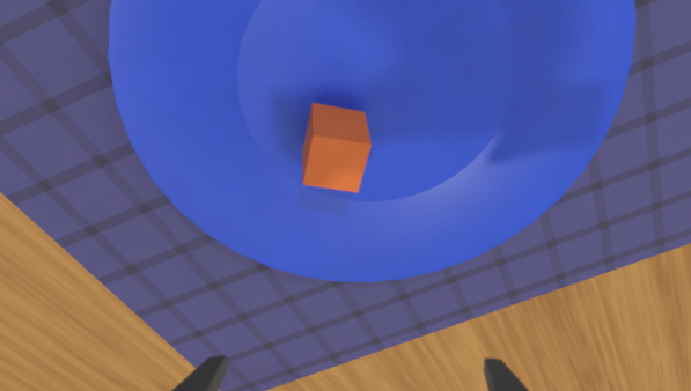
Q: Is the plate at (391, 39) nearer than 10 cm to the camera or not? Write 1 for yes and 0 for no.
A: 0
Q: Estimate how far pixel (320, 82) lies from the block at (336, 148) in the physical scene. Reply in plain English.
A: That's roughly 3.3 cm.
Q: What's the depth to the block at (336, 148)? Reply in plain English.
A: The camera is 21.3 cm from the block at (336, 148).
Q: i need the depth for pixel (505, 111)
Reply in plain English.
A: Pixel (505, 111) sits about 24.0 cm away.
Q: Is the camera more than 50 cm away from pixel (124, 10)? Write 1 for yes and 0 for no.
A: 0
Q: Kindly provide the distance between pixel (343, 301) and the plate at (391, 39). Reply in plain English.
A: That's roughly 16.2 cm.
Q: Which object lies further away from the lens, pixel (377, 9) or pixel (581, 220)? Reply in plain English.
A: I think pixel (581, 220).
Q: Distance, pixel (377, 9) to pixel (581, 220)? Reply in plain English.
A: Roughly 16.9 cm.
